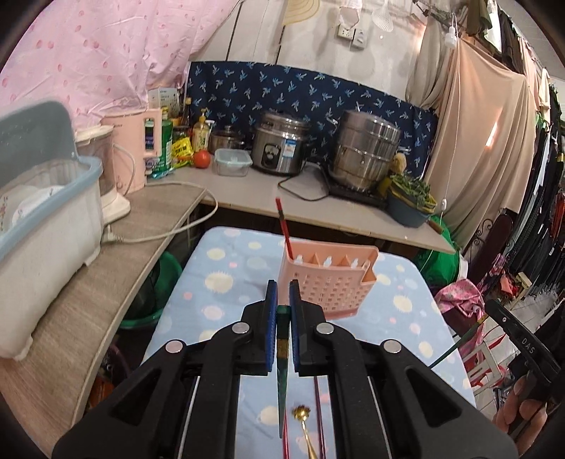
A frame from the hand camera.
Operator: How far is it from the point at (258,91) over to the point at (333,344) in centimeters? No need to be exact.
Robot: 119 cm
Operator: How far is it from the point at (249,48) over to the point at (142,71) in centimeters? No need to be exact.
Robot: 63 cm
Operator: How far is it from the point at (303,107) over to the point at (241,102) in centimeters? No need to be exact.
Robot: 33 cm
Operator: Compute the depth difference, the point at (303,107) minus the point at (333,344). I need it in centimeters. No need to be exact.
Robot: 94 cm
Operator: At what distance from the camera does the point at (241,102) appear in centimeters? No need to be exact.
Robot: 101 cm
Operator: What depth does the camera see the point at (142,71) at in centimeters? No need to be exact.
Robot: 56 cm
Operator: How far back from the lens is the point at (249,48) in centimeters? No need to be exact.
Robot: 90 cm
